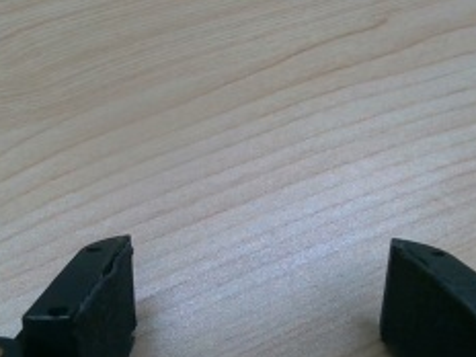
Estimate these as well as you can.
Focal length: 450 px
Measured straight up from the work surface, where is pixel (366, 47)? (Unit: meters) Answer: 0.000 m.
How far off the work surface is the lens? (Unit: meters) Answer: 0.102 m.
